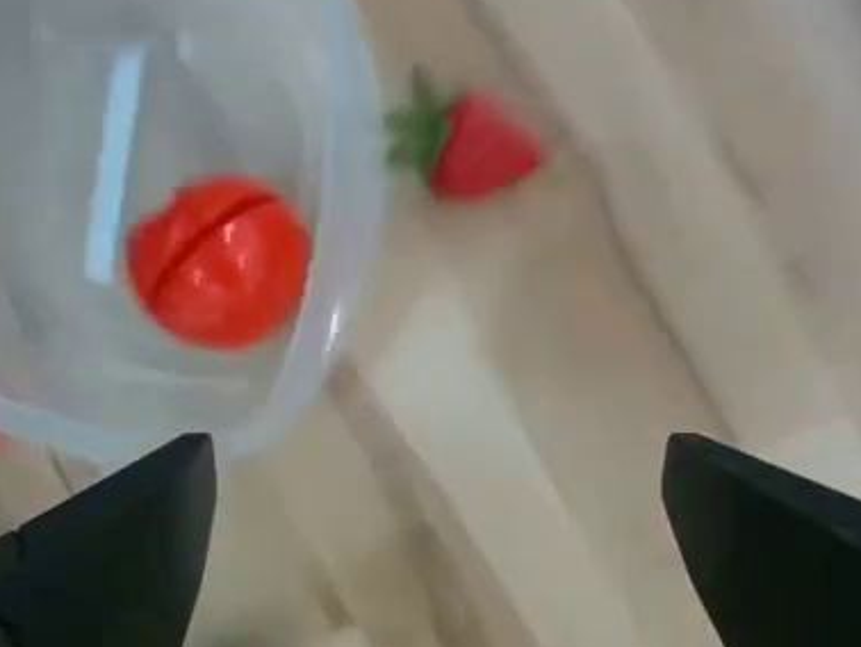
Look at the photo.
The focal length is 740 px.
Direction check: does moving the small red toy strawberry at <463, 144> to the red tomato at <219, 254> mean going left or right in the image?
left
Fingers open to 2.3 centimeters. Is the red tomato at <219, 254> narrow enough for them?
No
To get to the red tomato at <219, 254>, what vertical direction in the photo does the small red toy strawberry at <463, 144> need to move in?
down
